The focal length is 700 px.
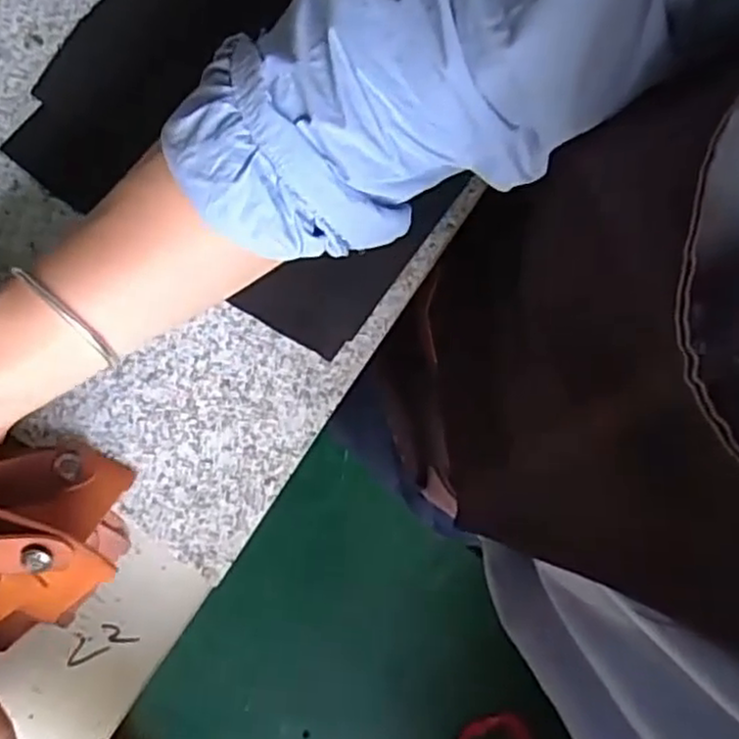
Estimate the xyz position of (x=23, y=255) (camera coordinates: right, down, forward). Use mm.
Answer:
(-188, -62, 349)

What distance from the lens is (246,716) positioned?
1054 millimetres

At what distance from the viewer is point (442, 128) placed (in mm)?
258

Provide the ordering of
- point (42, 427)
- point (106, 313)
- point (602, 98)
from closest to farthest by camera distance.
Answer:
point (602, 98) → point (106, 313) → point (42, 427)

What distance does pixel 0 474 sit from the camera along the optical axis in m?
0.306

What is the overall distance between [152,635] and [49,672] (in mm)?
53

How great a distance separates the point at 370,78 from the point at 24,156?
22.4cm

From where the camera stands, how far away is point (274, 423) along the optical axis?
0.357 m

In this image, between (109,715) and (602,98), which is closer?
(602,98)

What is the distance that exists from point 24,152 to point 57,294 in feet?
0.473

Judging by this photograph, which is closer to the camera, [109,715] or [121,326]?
[121,326]

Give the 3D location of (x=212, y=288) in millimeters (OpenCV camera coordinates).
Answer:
(-69, -37, 292)

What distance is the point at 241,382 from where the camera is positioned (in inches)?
14.07

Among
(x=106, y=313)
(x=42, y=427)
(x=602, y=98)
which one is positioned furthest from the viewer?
(x=42, y=427)

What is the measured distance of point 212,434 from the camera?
35.1 centimetres

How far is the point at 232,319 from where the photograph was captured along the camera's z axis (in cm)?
36.1

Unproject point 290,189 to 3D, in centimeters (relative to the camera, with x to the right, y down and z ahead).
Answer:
(-3.3, -7.2, 26.8)

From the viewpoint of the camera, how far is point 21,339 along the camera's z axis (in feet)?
0.904

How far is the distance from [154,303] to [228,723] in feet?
3.064

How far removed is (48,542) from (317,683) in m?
0.874

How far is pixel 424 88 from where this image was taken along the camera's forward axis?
245 mm

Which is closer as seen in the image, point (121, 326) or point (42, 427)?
point (121, 326)

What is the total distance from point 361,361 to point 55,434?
0.160 meters
